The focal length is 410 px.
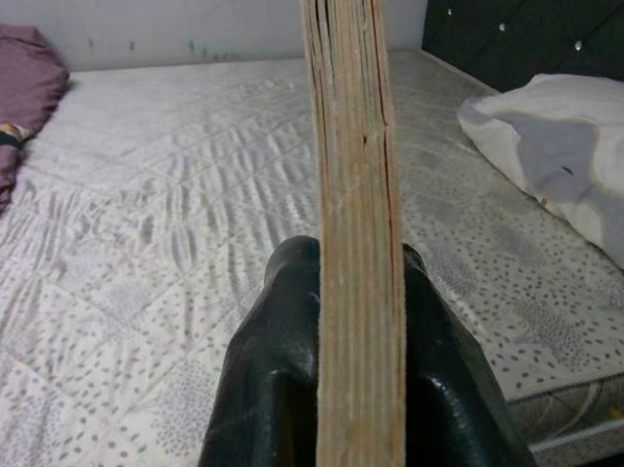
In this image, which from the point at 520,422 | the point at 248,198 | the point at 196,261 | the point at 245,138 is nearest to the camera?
the point at 520,422

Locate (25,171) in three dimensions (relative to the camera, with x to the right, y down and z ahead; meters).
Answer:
(-0.573, -0.125, 0.824)

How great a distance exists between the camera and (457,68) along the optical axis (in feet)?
4.443

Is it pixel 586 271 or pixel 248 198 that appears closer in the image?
pixel 586 271

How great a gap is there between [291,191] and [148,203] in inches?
10.07

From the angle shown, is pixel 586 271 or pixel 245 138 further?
pixel 245 138

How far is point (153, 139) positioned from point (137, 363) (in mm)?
599

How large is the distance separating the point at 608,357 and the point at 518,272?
0.155 metres

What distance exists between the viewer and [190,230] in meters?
0.666

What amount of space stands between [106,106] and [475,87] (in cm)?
104.9

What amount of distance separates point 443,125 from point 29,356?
0.937 m

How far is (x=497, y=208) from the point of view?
73.8 centimetres

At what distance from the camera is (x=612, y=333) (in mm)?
516

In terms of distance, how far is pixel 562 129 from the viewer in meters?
0.706

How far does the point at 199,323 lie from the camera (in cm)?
51.7

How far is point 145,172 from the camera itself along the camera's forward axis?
81.4 centimetres

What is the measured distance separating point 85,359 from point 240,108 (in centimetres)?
76.6

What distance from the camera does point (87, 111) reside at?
1.056 m

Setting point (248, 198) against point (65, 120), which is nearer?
point (248, 198)

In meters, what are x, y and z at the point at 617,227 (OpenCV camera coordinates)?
(0.453, -0.008, 0.603)

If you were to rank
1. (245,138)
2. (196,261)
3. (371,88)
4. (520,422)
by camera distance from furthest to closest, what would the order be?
(245,138) > (196,261) > (520,422) > (371,88)

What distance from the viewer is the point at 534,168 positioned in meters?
0.735

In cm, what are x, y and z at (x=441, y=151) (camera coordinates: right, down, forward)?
(28.8, -18.3, 91.0)
